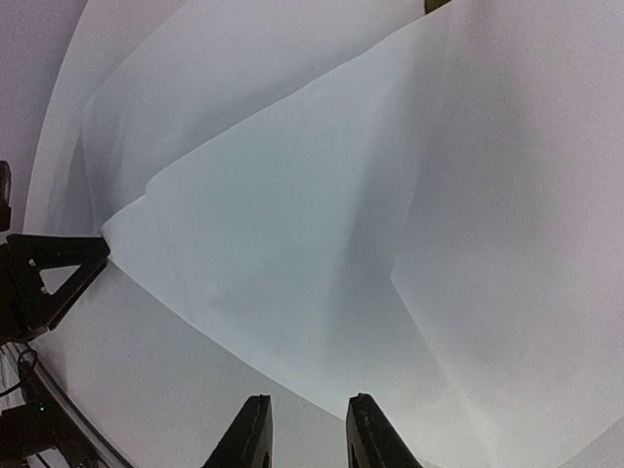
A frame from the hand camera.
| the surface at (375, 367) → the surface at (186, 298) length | 134 mm |
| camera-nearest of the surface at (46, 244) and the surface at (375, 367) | the surface at (375, 367) |
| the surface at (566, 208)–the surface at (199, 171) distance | 219 mm |
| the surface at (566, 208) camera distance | 137 mm |
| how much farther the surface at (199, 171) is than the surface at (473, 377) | 72 mm |
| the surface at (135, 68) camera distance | 266 mm |
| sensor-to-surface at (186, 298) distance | 227 mm |
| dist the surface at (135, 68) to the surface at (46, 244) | 174 mm |
